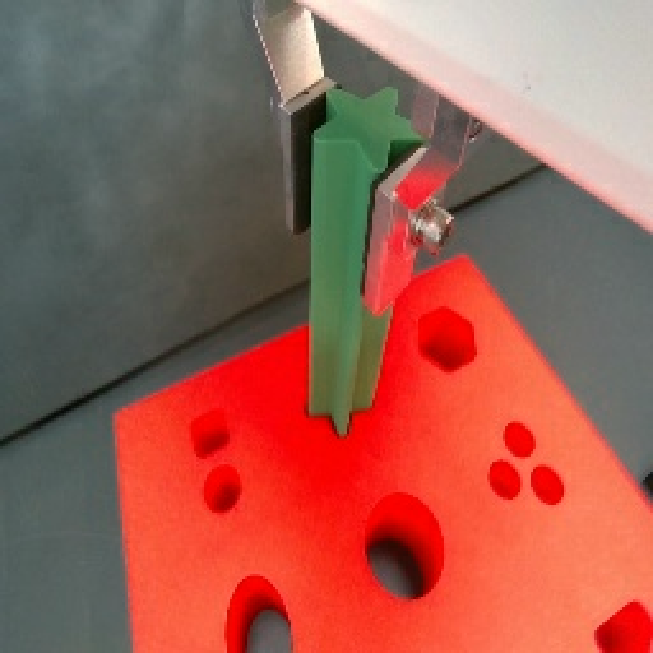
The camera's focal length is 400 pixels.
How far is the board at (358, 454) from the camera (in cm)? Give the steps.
Actual size ≈ 25.2 cm
Edge pixels: (118, 454), (616, 454)
Apparent size = 616 - 118 = 498 px
Depth = focal length · actual size / apparent size = 400 · 25.2 / 498 = 20.2 cm
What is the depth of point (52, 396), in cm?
27.0
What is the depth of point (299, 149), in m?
0.129
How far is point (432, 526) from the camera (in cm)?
18.9
